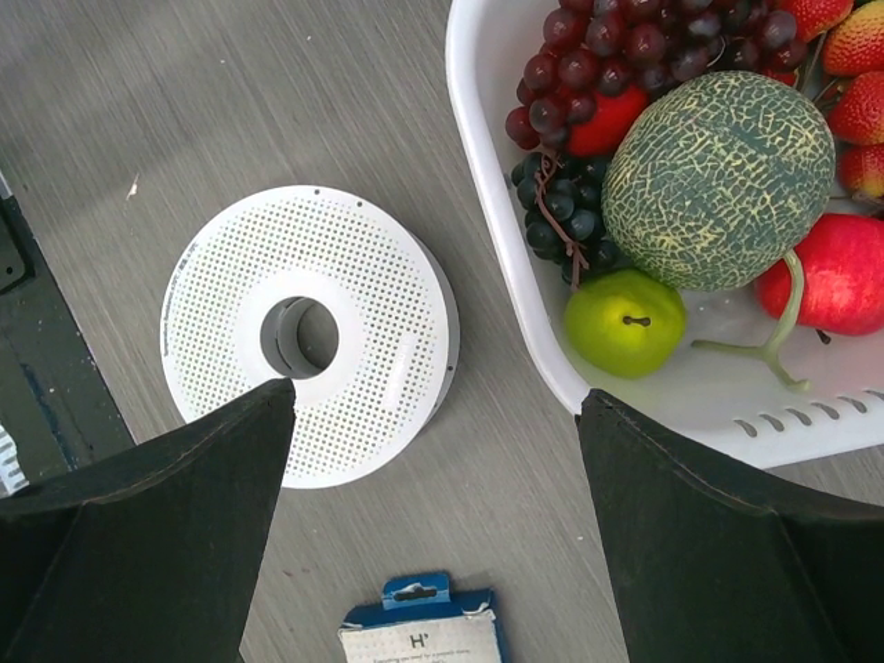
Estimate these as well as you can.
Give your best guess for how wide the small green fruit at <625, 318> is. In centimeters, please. 7
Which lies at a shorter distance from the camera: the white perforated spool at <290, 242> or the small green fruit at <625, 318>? small green fruit
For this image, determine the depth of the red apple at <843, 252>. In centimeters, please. 30
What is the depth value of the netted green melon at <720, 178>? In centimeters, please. 26
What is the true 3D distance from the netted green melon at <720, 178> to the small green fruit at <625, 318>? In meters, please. 0.08
